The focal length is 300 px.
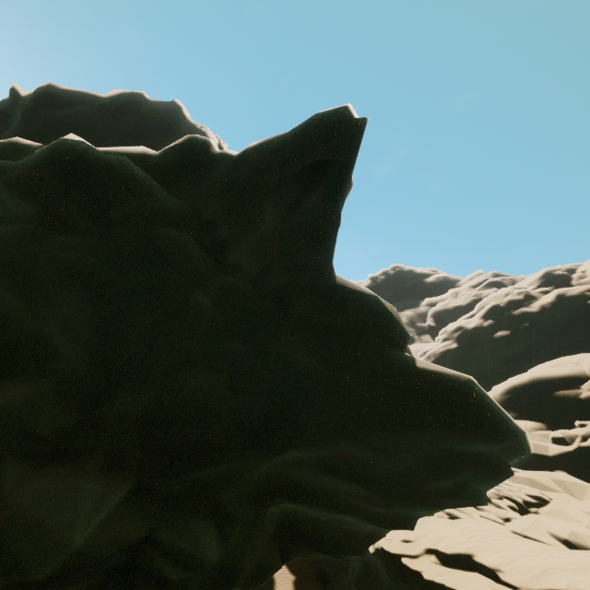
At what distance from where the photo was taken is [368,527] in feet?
19.3

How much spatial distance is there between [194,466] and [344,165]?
4.49 m

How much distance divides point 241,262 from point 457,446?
415 centimetres

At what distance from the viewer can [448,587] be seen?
923 centimetres

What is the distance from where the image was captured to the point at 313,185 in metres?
4.41

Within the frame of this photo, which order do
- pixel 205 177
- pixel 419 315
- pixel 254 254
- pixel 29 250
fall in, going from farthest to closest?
pixel 419 315 → pixel 205 177 → pixel 254 254 → pixel 29 250

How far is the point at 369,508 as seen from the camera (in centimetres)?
443

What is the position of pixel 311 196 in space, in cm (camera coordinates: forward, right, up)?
(451, 25, 150)

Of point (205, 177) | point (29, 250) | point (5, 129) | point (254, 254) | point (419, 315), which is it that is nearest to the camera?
point (29, 250)

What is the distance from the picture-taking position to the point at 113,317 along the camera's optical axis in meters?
3.54

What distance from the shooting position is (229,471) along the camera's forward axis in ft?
12.1

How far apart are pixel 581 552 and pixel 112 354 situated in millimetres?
18490

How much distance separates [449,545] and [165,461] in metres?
13.5

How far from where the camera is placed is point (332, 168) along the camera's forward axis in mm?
4477

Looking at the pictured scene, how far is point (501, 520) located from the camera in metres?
15.6

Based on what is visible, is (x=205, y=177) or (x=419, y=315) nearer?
(x=205, y=177)

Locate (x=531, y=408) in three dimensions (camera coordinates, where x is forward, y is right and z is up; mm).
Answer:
(22781, 18261, -8792)

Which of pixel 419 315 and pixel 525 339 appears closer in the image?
pixel 525 339

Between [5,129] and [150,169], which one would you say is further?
[5,129]

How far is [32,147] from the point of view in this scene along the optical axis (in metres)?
6.38

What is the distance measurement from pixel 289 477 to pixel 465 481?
91.8 inches

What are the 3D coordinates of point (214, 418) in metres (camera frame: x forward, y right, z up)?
(3.25, -0.89, -1.36)

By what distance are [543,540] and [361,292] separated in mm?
17112
